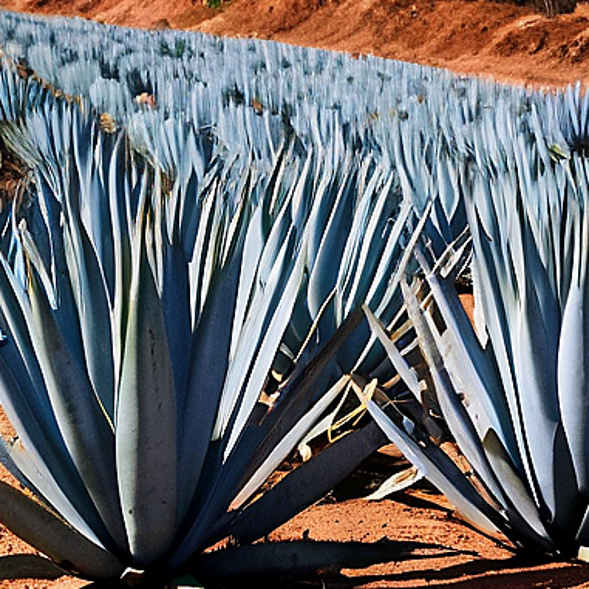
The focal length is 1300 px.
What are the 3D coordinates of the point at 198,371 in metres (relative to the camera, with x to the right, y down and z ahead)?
(-0.18, 0.14, 2.40)

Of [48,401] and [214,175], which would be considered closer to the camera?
[48,401]

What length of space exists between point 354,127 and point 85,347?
5544 mm

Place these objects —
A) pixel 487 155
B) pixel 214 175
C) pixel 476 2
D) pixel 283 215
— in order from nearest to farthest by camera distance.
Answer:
pixel 283 215 → pixel 214 175 → pixel 487 155 → pixel 476 2

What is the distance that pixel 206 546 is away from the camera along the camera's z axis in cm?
248

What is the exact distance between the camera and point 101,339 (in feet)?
7.67

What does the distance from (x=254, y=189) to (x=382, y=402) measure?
98 cm

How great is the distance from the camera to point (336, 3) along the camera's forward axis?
32.7 metres

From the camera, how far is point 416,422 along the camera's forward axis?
303 cm

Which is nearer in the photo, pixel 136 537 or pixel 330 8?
pixel 136 537

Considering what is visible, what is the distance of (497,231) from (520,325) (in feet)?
5.72

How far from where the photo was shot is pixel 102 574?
7.75 ft

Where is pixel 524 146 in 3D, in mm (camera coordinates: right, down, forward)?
(1142, -737, 6518)

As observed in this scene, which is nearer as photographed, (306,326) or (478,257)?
(478,257)

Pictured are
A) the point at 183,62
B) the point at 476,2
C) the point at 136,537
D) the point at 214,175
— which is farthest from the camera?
the point at 476,2

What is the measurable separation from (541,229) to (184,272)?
4.33ft

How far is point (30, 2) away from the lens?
1723 inches

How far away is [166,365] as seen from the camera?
2.18 meters

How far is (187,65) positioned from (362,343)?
11.0 m

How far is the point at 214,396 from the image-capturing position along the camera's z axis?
2435mm

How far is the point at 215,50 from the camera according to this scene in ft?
58.1

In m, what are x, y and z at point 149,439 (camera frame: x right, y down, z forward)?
(-0.25, 0.25, 2.20)

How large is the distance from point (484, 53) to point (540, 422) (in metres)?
24.2
